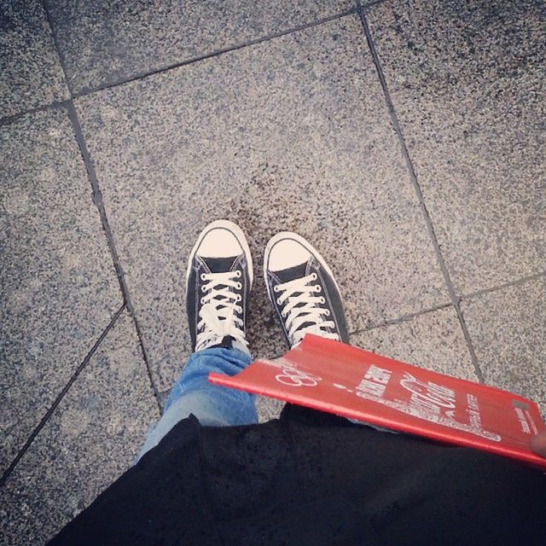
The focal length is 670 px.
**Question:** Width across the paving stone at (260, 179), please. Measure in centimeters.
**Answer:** 50.4 centimeters

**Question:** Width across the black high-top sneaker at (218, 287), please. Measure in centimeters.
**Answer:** 10.0 centimeters

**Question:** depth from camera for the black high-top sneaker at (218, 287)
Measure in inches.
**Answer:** 42.7 inches

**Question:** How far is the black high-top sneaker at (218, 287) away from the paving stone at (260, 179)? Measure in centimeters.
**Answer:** 18.5 centimeters

